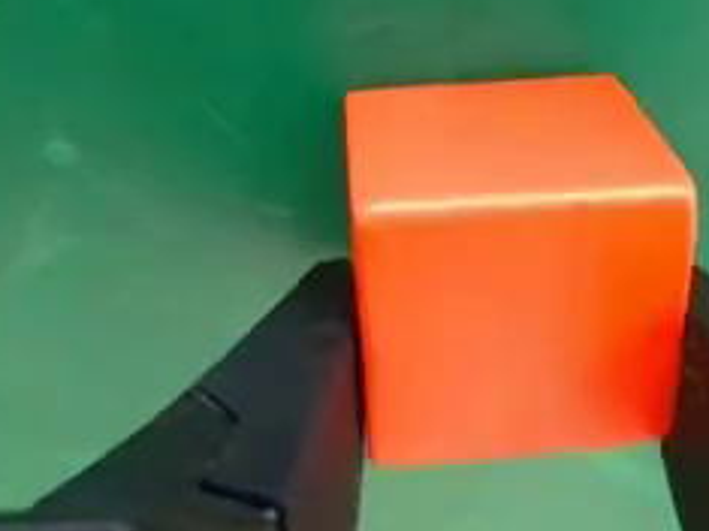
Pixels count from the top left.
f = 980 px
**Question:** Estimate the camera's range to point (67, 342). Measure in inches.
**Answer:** About 5.0 inches from the camera.

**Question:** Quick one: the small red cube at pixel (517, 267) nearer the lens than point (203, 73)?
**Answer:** Yep

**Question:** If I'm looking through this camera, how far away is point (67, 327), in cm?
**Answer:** Depth: 12.5 centimeters.

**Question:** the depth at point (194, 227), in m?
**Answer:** 0.119 meters from the camera.

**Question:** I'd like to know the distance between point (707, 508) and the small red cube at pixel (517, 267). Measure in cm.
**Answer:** Just about 2.8 centimeters.

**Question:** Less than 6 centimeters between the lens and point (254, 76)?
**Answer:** Nope

